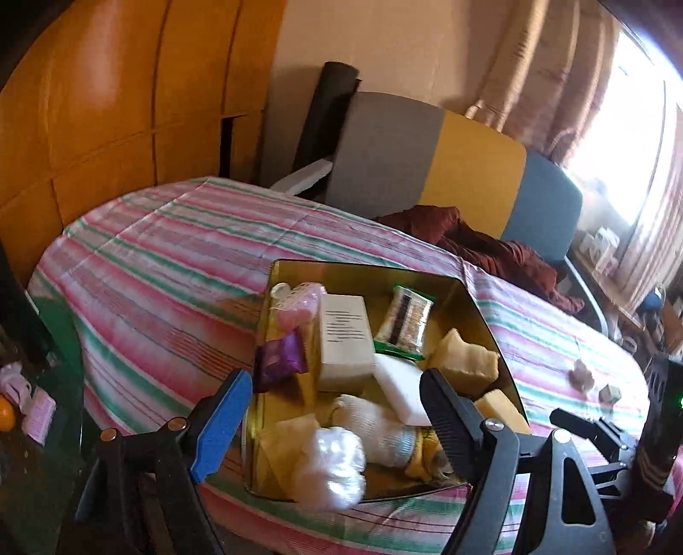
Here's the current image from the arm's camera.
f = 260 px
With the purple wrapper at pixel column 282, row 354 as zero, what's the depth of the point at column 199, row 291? About 9.7 centimetres further away.
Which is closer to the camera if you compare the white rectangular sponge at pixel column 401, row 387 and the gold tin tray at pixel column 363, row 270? Closer: the white rectangular sponge
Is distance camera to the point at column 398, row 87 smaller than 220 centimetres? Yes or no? yes
